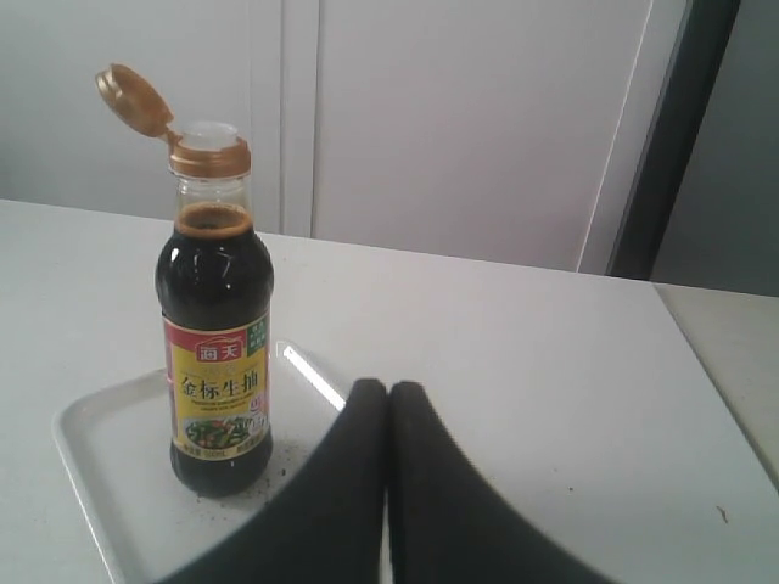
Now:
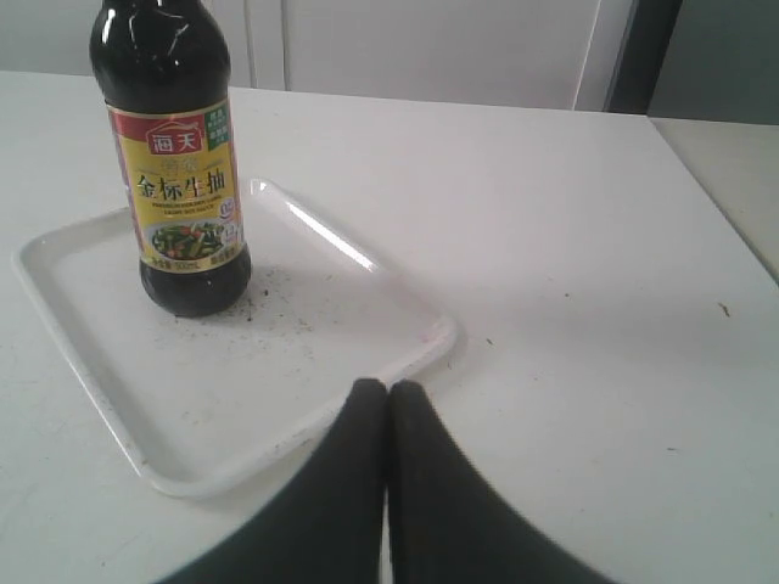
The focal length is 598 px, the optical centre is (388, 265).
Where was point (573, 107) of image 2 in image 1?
[582, 253]
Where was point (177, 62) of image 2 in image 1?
[228, 286]
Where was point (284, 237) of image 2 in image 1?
[303, 407]
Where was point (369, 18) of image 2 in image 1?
[392, 164]
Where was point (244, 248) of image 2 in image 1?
[267, 432]
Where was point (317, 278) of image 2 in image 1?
hidden
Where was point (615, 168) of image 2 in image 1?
[619, 342]
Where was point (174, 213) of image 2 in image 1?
[210, 409]
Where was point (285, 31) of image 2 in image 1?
[314, 170]
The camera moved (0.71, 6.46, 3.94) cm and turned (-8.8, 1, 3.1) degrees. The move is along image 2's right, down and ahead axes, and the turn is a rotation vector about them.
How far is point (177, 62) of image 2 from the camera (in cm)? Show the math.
In image 1: (228, 286)
Lens distortion: small
Without the rotation = (228, 286) rotated by (8.8, -1, -3.1) degrees = (215, 203)
Disparity in y = 203 − 62 = 141 px
Pixels from centre = 203 − 265 = -62 px
Depth = (focal length × move down − pixels from centre × move ahead) ÷ disparity = (598 × 6.46 − (-62) × 3.94) ÷ 141 = (3863.08 − (-244.28)) ÷ 141 = 4107.36 ÷ 141 = 29.1 cm
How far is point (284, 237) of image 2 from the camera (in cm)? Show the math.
In image 1: (303, 407)
Lens distortion: small
Without the rotation = (303, 407) rotated by (8.8, -1, -3.1) degrees = (300, 317)
Disparity in y = 317 − 237 = 80 px
Pixels from centre = 317 − 265 = 52 px
Depth = (focal length × move down − pixels from centre × move ahead) ÷ disparity = (598 × 6.46 − 52 × 3.94) ÷ 80 = (3863.08 − 204.88) ÷ 80 = 3658.2 ÷ 80 = 45.7 cm
